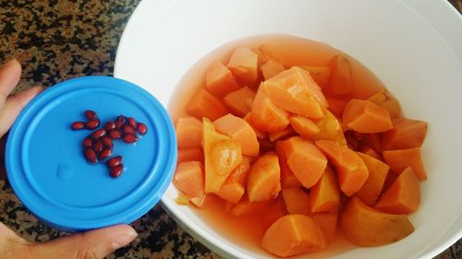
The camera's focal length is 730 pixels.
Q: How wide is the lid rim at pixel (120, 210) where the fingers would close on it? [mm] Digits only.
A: 114
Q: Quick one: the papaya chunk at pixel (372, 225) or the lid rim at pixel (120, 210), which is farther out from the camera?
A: papaya chunk
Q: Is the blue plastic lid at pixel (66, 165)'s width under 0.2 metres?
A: yes
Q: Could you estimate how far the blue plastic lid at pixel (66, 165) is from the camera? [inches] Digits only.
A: 19.4
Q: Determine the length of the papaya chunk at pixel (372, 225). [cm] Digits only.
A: 5.7
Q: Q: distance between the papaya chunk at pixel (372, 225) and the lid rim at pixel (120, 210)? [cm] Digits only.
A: 20.5
